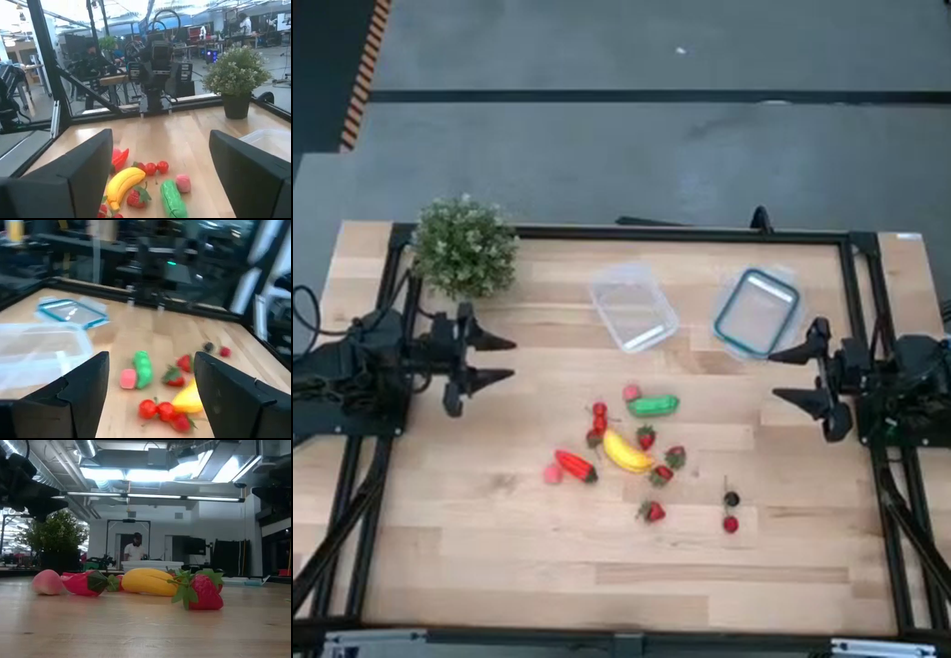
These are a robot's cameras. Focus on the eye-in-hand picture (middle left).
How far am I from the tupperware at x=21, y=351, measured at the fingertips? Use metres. 0.338 m
